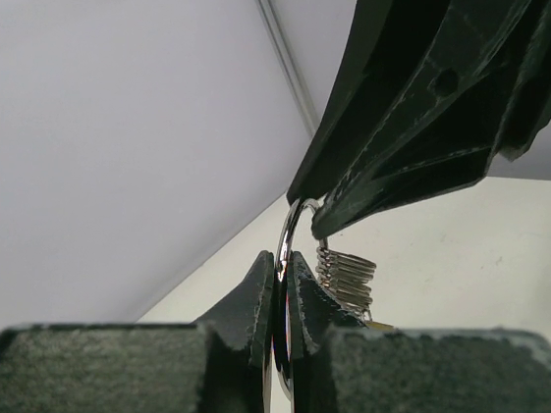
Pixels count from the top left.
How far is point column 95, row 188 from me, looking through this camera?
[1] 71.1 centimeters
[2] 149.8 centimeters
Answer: 1
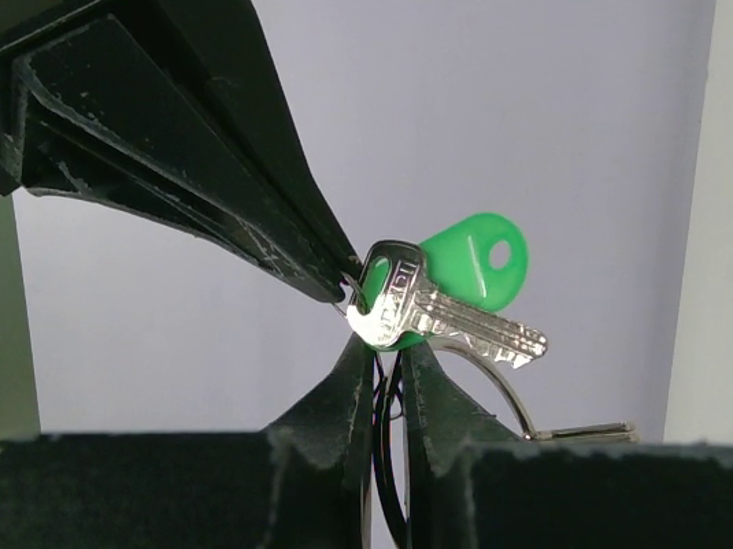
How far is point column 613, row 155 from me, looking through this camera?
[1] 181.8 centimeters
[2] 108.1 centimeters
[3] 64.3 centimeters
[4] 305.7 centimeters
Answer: 3
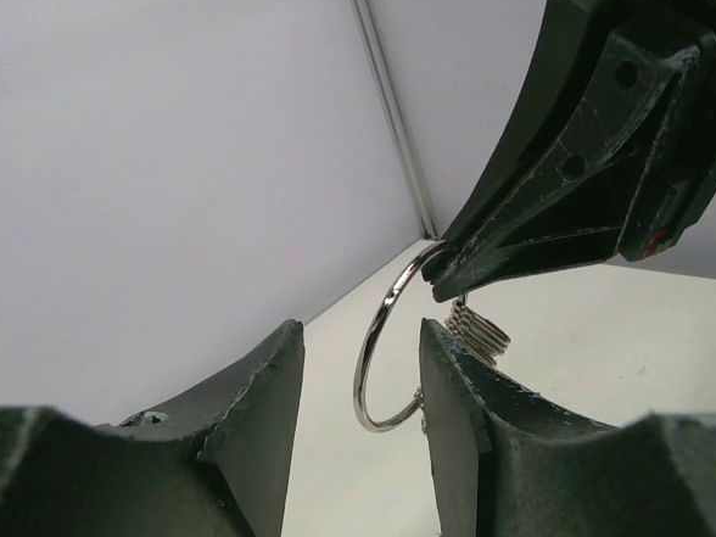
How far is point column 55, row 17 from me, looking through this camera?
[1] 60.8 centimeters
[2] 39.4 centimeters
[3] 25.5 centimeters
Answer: 1
